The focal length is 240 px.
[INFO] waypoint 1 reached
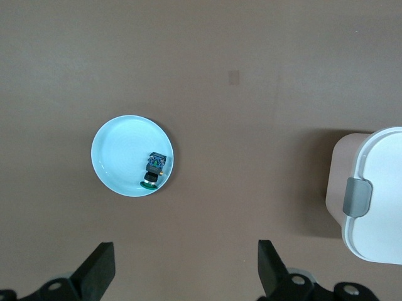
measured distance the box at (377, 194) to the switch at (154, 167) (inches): 16.3
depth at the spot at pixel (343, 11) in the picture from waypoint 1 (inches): 19.0
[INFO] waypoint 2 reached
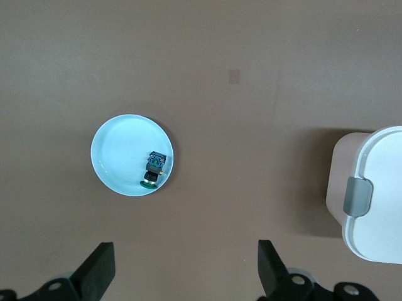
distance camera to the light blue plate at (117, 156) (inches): 21.6
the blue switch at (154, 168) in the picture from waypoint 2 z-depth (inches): 20.6
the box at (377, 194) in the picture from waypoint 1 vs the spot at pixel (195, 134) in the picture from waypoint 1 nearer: box at (377, 194) in the picture from waypoint 1
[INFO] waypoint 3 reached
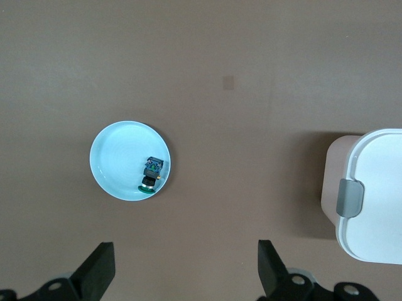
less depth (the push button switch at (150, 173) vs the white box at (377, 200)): white box
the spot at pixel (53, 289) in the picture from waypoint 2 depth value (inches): 3.9
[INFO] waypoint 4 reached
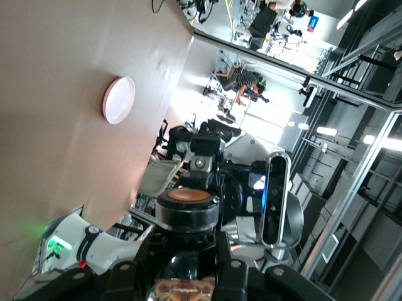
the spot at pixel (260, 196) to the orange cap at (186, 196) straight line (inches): 5.6
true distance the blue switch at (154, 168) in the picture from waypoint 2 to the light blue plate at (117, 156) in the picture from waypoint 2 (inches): 3.8
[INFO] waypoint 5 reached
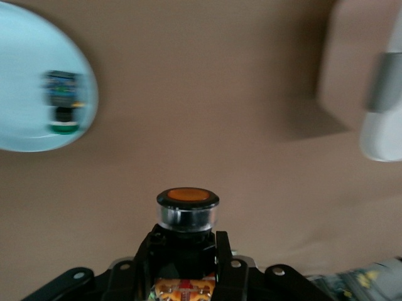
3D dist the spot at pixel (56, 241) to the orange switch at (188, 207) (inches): 17.9
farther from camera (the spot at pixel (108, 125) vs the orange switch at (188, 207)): spot at pixel (108, 125)
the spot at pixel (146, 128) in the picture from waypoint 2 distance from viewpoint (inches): 21.0
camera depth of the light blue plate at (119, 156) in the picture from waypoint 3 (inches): 22.0
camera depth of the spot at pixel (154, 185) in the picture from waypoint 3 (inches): 21.8
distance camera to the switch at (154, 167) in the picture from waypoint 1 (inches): 20.7
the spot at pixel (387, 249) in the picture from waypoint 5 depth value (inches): 31.5
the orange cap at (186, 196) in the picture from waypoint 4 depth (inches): 5.9
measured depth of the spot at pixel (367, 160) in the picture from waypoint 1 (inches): 15.2
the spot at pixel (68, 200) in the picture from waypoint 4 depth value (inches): 34.8
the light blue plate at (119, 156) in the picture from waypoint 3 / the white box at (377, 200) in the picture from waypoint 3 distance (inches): 20.2
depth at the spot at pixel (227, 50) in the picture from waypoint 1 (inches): 19.8
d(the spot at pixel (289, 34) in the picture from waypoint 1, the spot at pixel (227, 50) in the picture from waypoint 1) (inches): 5.1
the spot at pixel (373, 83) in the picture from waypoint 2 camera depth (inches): 19.8
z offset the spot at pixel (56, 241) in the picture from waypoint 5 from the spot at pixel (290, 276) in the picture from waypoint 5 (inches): 14.0
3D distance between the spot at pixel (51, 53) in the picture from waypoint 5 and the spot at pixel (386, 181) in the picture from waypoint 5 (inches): 29.1
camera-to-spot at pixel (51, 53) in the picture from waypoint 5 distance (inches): 11.8
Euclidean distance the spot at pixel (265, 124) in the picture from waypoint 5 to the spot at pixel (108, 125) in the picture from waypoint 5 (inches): 10.3
